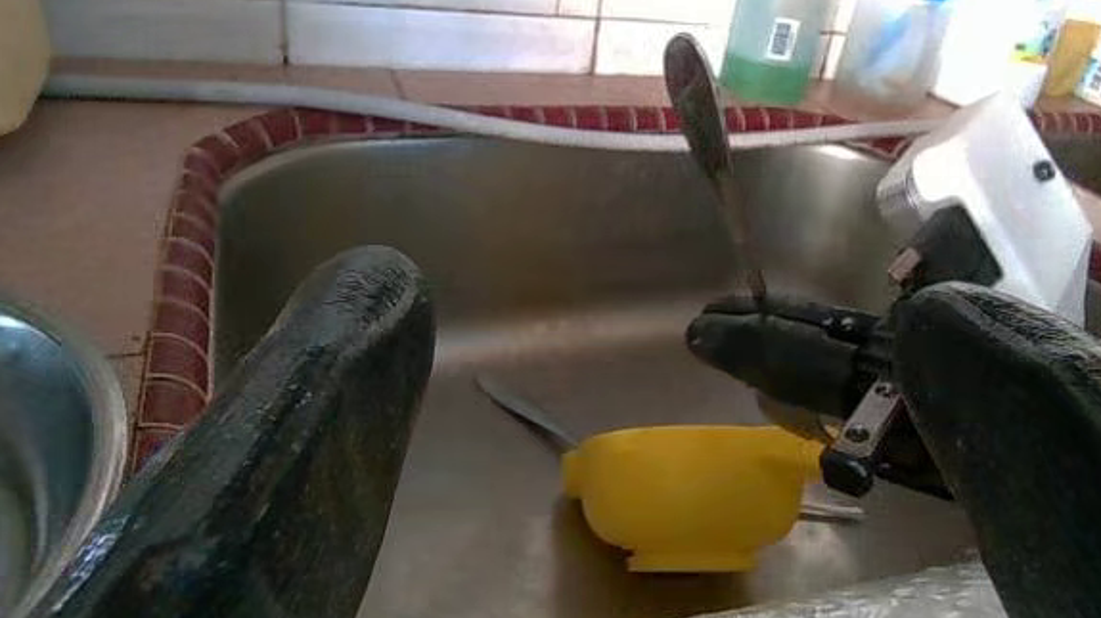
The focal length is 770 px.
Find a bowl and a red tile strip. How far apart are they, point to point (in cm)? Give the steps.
Bowl: at (692, 498), depth: about 33.8 cm
Red tile strip: at (177, 383), depth: about 21.3 cm
Gap across the image: about 17.1 cm
Depth gap = 33.8 - 21.3 = 12.5 cm
Distance = sqrt(gap across the image^2 + depth gap^2) = sqrt(17.1^2 + 12.5^2) = 21.2 cm
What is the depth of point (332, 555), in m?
0.070
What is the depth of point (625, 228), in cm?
47.7
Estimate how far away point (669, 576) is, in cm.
35.9
